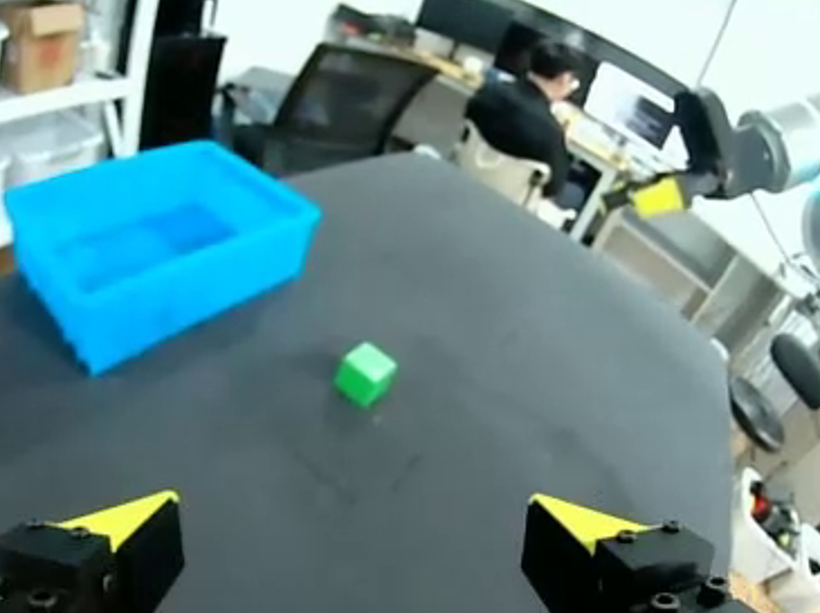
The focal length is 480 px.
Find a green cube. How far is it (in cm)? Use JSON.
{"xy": [365, 373], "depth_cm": 33.6}
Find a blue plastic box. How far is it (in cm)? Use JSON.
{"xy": [135, 248], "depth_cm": 40.0}
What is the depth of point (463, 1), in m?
2.518
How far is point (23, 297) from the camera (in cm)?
31.9
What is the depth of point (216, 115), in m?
1.719
